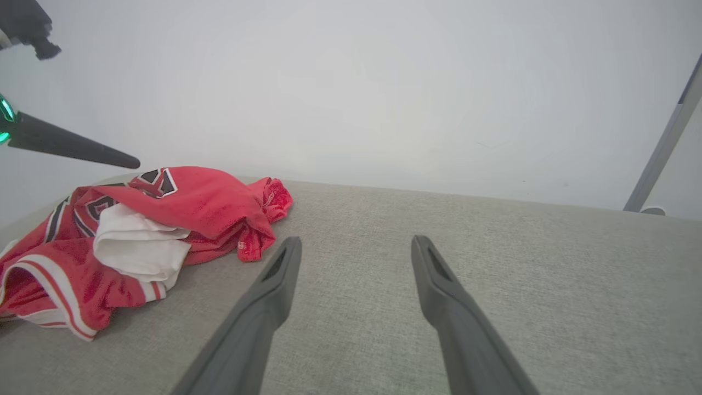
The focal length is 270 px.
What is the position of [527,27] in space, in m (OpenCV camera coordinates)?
(0.249, -0.237, 0.374)

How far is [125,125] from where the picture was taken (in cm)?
65.2

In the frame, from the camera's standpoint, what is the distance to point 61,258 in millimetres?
202

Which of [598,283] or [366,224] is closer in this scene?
[598,283]

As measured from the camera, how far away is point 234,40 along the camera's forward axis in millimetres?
485

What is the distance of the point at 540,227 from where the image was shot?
11.27 inches

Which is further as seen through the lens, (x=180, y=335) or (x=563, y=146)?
(x=563, y=146)

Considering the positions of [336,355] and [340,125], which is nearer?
[336,355]

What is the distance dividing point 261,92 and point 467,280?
0.48m

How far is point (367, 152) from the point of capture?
20.81 inches

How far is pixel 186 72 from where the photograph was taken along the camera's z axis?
1.773 ft

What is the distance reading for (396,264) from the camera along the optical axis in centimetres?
24.4

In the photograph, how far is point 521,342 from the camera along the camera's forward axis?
0.584ft

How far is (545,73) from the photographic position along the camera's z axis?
15.52 inches

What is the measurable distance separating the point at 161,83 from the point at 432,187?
603 millimetres

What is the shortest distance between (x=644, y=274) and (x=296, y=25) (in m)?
0.54

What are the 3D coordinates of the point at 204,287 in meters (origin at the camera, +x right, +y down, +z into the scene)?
(-0.129, 0.081, 0.242)

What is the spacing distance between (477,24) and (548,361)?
41.9 centimetres

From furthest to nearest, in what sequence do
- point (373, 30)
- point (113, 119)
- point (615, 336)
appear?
point (113, 119) → point (373, 30) → point (615, 336)

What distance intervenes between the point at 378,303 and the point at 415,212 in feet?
0.46

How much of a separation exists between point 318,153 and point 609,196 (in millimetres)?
522

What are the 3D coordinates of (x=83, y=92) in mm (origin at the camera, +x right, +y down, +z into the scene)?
(-648, -252, 637)

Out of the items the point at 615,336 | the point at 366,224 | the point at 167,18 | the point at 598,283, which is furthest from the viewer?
the point at 167,18
